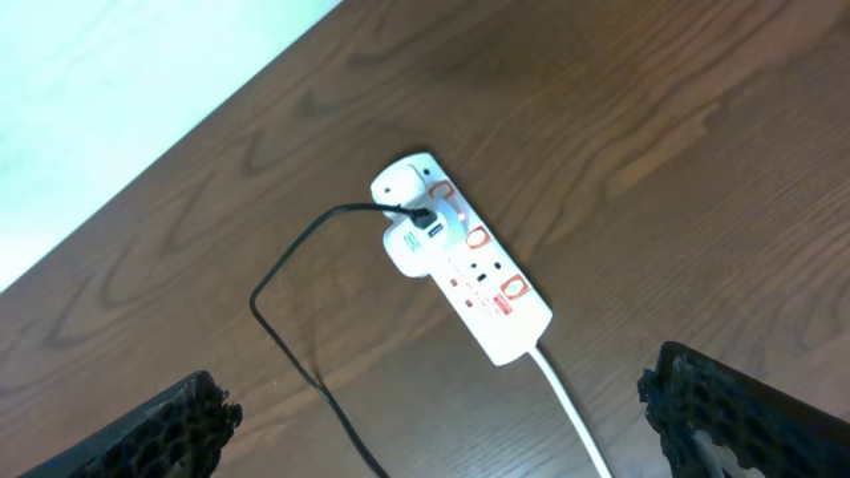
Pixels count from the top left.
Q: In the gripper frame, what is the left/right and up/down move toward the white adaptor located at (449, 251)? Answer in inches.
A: right 1 inch and down 4 inches
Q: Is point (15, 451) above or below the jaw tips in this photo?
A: below
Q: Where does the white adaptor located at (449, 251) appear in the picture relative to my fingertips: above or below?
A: above
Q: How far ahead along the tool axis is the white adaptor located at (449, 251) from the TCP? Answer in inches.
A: roughly 11 inches
